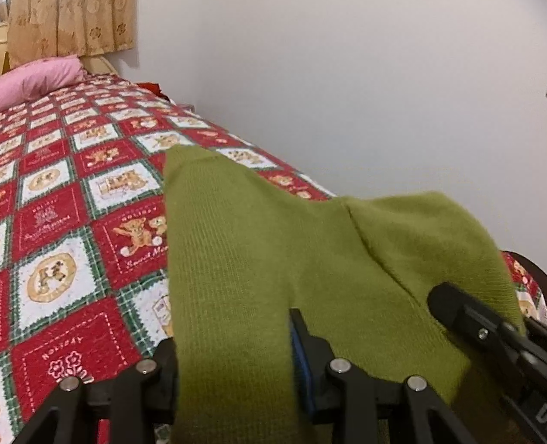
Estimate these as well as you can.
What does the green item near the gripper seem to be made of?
Knitted fabric
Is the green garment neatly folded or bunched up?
It is bunched up and draped loosely.
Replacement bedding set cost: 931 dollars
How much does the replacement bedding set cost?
931 dollars
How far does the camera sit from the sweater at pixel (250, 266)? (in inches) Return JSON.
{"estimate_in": 4}
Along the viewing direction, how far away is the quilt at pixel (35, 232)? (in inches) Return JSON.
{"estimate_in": 7}
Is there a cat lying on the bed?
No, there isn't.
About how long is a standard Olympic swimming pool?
A standard Olympic swimming pool is 50 metres long.
